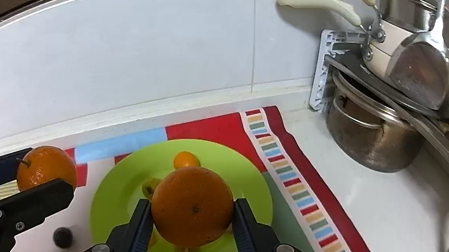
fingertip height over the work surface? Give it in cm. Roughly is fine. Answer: 14 centimeters.
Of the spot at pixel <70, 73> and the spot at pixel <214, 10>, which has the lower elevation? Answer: The spot at pixel <70, 73>.
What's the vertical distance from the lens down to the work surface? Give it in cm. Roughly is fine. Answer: 25 centimeters.
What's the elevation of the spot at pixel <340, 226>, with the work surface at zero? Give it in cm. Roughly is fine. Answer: 0 centimeters.
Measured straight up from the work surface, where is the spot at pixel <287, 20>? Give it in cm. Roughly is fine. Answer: 17 centimeters.
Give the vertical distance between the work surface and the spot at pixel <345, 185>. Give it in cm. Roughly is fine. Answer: 0 centimeters.
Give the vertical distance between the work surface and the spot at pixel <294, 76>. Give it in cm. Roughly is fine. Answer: 7 centimeters.
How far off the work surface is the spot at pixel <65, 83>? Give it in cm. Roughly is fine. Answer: 12 centimeters.
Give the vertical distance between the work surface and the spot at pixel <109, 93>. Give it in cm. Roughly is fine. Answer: 9 centimeters.
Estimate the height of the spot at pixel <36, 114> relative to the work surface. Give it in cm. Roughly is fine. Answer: 8 centimeters.
